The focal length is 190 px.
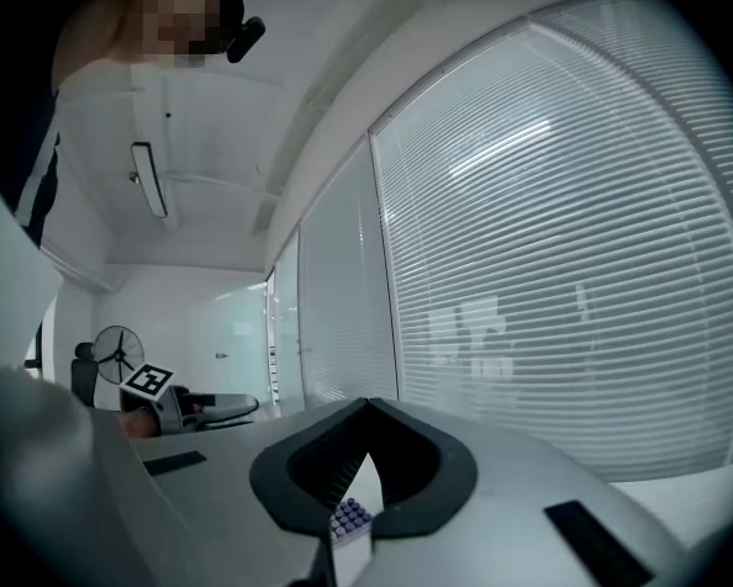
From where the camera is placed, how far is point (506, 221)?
391mm

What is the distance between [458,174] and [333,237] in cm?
75.4

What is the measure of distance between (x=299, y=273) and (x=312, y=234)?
34.3 centimetres

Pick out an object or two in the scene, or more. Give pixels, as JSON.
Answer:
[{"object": "calculator", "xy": [349, 518]}]

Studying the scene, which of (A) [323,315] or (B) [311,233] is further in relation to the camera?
(B) [311,233]

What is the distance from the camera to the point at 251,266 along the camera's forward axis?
9.070 ft

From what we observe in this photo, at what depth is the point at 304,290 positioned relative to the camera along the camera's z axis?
139.4cm

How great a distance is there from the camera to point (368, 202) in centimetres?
84.3

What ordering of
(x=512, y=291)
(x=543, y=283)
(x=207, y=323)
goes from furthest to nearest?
(x=207, y=323), (x=512, y=291), (x=543, y=283)

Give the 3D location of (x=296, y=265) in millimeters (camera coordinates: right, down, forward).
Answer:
(-604, -242, 1568)

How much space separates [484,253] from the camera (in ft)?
1.44

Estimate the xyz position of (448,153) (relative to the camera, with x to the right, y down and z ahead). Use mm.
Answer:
(268, -475, 514)

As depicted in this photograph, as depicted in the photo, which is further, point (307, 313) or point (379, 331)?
point (307, 313)

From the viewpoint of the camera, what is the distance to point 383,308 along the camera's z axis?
2.396ft

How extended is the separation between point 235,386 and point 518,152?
3.38m

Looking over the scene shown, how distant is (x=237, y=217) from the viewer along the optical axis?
251.2 centimetres

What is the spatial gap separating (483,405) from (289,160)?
2.67 metres

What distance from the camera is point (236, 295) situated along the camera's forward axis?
100.12 inches
